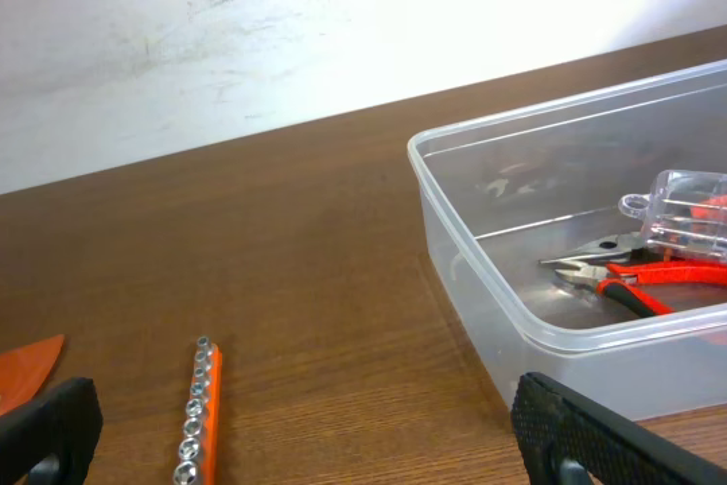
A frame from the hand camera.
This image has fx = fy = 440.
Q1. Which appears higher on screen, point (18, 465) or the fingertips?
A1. the fingertips

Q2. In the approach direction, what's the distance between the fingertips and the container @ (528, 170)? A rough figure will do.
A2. 237 millimetres

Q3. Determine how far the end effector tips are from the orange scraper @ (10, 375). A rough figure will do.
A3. 340 millimetres

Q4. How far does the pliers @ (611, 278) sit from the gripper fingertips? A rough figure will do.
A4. 271 millimetres

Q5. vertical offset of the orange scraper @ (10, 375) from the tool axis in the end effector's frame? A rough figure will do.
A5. 166 millimetres down

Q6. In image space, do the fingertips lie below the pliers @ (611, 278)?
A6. yes

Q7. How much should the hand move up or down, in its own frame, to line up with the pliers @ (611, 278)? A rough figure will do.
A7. 72 millimetres down

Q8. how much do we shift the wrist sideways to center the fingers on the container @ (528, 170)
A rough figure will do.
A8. 159 millimetres to the right

